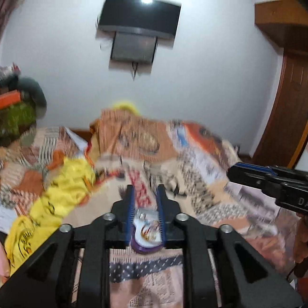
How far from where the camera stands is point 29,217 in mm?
329

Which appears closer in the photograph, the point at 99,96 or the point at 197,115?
the point at 99,96

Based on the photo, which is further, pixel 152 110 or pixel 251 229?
pixel 152 110

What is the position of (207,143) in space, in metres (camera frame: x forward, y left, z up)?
(0.824, -0.319, 0.063)

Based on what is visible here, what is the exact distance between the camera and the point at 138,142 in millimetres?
649

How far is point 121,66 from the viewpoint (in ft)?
3.95

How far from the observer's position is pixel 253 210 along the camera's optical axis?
354 mm

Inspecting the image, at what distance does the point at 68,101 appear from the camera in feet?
4.16

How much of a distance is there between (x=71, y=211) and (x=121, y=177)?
165mm

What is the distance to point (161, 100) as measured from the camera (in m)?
1.47

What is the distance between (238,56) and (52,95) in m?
2.20

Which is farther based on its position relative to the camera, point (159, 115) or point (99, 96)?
point (159, 115)

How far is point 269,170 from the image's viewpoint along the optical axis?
14.0cm

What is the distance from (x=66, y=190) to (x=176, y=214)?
1.332 feet

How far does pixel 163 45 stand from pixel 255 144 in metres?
2.01

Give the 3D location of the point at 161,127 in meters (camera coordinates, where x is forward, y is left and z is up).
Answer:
(0.887, -0.044, 0.161)

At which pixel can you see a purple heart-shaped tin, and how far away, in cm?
(146, 247), 23.0 cm

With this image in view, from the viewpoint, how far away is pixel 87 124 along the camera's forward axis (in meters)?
1.46
